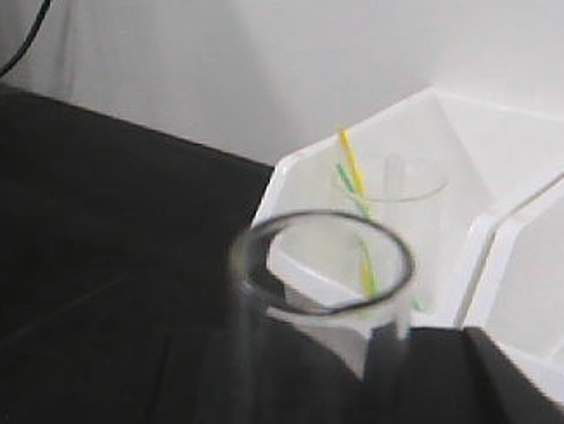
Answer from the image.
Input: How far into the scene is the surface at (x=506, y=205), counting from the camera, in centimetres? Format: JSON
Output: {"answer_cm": 49.9}
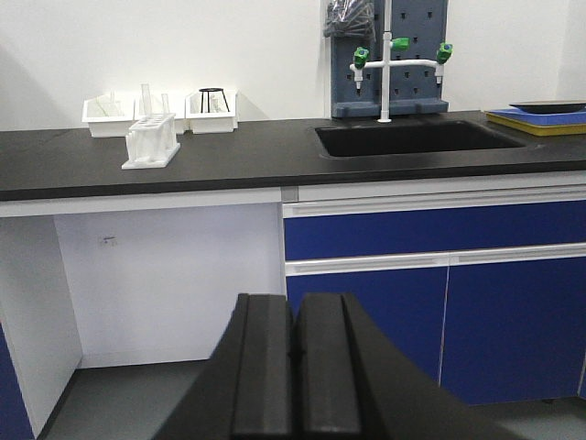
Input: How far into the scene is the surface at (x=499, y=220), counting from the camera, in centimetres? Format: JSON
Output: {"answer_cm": 105.6}
